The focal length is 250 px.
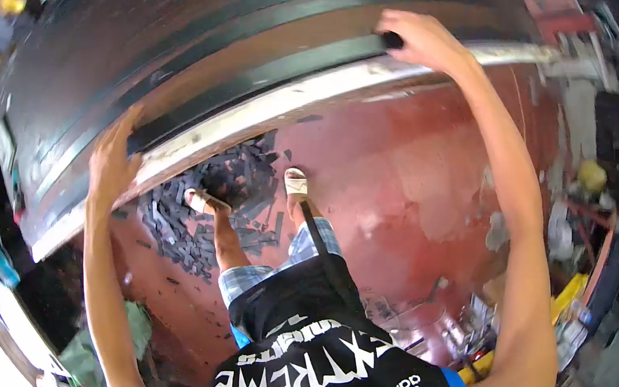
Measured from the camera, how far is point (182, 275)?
49.94 inches

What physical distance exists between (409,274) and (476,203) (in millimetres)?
664

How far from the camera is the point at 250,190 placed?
119.5 centimetres

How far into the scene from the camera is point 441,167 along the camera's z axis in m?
1.27

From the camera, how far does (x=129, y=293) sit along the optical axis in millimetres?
1220

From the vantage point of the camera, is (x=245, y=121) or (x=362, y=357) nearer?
(x=362, y=357)

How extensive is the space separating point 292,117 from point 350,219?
0.61 metres

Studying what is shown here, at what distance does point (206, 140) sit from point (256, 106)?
98 mm

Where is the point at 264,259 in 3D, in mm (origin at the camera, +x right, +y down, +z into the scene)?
(-235, 346, 1246)

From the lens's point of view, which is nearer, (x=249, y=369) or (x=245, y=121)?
(x=249, y=369)

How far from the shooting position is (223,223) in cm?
102.3

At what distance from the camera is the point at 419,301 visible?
4.876ft

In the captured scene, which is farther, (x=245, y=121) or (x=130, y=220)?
(x=130, y=220)

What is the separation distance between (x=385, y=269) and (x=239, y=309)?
109.0 centimetres

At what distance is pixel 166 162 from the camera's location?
364 mm

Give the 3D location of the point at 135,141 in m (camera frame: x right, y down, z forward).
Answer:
(-0.289, -0.094, 0.330)

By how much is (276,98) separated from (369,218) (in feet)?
3.49

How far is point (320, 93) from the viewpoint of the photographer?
0.36 m

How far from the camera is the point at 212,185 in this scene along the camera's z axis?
1.16m

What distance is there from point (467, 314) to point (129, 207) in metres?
2.50

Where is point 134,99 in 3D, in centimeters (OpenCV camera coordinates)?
(-29.8, -17.1, 32.2)

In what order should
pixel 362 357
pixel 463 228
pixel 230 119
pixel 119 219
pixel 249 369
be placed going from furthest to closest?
pixel 463 228
pixel 119 219
pixel 230 119
pixel 249 369
pixel 362 357

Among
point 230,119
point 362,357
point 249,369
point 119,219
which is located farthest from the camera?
point 119,219
